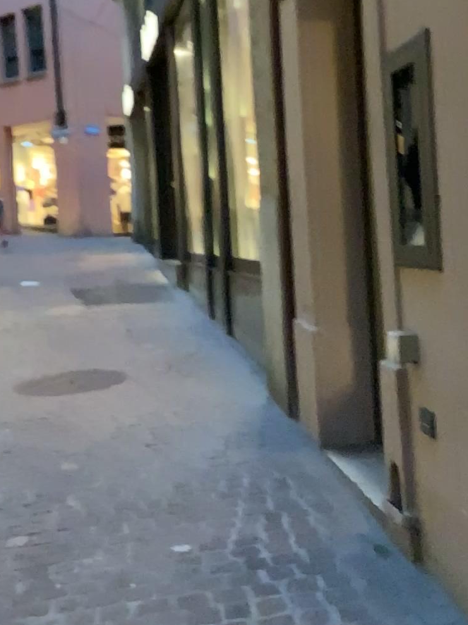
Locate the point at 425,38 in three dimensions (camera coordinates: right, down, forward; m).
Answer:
(0.51, -0.73, 2.64)

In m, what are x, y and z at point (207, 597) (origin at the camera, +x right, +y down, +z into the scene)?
(-0.08, 0.84, 3.03)

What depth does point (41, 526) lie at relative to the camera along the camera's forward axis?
3780mm

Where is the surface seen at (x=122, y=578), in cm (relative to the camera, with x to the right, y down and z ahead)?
(-35, 84, 322)

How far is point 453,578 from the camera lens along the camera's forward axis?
2865mm

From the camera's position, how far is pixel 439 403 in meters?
2.81

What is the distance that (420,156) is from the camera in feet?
9.03

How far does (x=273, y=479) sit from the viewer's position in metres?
4.09

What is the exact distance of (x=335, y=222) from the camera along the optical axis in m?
4.52

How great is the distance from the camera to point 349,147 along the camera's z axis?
424 centimetres

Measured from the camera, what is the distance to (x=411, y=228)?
9.41 ft

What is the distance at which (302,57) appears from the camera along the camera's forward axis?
4.47m
